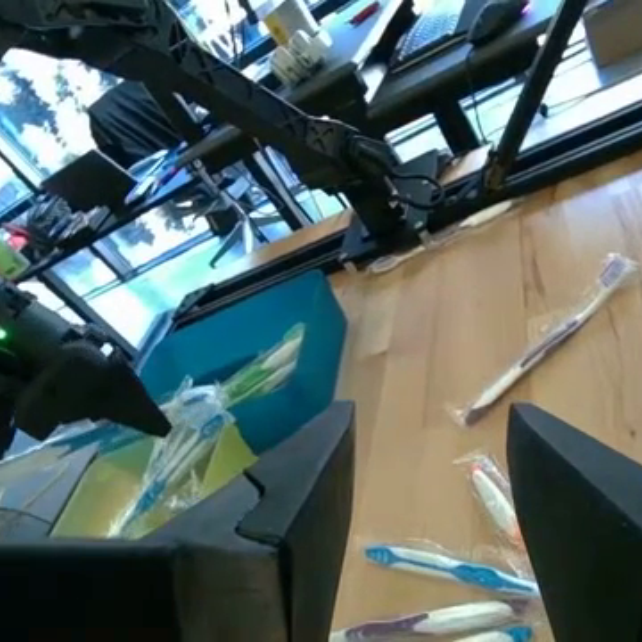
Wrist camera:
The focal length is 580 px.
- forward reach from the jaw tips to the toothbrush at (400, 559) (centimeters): 21.3
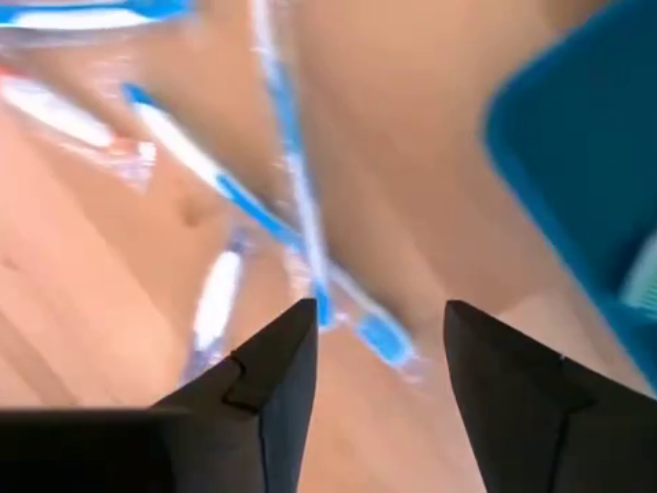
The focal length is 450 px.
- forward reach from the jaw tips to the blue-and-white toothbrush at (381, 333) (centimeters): 9.0
